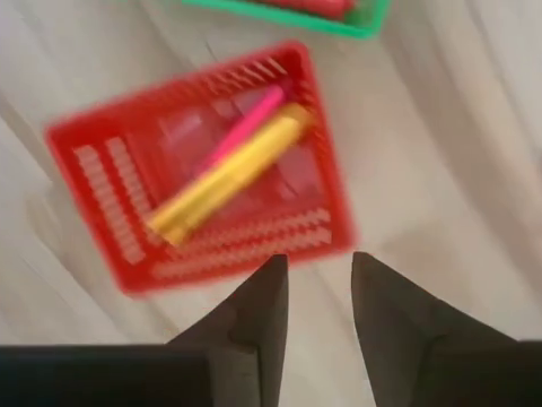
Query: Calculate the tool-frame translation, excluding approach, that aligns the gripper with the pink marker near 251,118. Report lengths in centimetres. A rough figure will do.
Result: Left 3 centimeters, up 3 centimeters
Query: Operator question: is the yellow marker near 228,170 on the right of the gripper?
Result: No
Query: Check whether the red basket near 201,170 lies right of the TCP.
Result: No
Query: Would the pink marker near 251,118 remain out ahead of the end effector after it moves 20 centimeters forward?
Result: No
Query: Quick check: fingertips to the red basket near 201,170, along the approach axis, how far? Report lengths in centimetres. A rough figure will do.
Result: 15 centimeters
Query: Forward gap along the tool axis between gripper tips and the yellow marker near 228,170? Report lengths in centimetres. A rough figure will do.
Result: 13 centimeters
